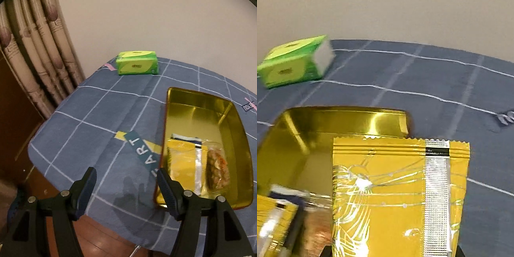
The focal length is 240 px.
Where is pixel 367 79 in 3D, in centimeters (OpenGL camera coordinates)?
(-3.1, 8.8, -42.6)

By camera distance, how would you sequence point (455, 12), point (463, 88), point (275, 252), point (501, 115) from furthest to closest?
point (455, 12) > point (463, 88) > point (501, 115) > point (275, 252)

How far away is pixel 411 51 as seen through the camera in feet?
1.585

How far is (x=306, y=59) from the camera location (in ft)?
1.392

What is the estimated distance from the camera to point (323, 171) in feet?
0.951

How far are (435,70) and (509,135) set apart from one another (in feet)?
0.597

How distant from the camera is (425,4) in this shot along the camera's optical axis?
0.444 meters

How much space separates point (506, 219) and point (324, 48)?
43.6 centimetres

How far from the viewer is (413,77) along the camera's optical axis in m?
0.409

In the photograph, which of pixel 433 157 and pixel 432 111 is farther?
pixel 432 111

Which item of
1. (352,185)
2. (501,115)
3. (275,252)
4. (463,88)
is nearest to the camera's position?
(352,185)

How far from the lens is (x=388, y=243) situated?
0.098 metres

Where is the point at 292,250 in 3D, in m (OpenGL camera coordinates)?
(-0.093, -0.115, -0.205)

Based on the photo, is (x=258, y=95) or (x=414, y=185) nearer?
(x=414, y=185)

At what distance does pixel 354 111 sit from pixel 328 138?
6.2 centimetres

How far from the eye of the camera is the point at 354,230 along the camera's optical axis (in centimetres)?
10.3

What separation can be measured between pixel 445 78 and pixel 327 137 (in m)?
0.214

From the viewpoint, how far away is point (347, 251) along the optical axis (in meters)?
0.097

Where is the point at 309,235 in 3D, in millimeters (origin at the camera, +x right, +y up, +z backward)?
(-72, -97, -205)

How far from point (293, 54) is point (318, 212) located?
12.67 inches

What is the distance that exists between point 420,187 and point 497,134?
0.737 feet

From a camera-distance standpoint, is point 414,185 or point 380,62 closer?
point 414,185

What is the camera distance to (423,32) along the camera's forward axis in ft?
1.601
